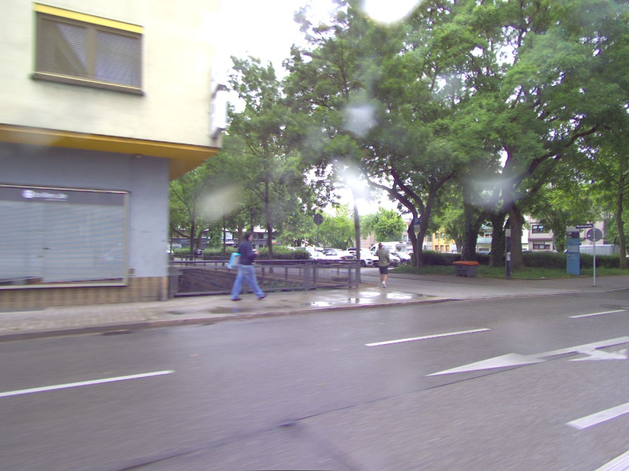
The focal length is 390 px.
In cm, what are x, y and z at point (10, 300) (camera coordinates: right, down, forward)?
(-694, 144, 846)

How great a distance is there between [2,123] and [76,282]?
12.0ft

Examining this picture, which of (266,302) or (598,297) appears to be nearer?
(266,302)

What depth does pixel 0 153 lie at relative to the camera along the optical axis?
8.39 metres

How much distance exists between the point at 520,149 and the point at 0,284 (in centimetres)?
1783

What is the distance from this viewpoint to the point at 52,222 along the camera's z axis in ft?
29.0

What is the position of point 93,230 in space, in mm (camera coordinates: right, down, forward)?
(-5443, -128, 9249)

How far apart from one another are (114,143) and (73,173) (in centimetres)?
125

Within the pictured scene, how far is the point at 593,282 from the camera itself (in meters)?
18.8

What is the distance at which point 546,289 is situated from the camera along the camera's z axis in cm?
1542

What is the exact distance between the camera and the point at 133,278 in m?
9.63

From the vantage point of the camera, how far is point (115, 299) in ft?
30.9

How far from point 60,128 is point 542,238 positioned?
3042 inches

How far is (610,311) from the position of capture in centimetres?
976

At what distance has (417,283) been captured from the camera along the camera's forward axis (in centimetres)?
1562

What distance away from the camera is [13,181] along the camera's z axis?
8.48 metres

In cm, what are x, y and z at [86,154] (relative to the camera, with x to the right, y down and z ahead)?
(-558, -190, 918)

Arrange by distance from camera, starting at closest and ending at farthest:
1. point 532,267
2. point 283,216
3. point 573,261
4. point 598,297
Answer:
1. point 598,297
2. point 532,267
3. point 573,261
4. point 283,216

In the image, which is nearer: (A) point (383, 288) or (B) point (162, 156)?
(B) point (162, 156)

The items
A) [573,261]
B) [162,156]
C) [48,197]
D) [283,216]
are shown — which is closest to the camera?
[48,197]

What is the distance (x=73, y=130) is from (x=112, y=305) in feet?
12.9

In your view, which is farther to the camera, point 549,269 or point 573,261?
point 573,261

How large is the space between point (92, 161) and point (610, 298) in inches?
604
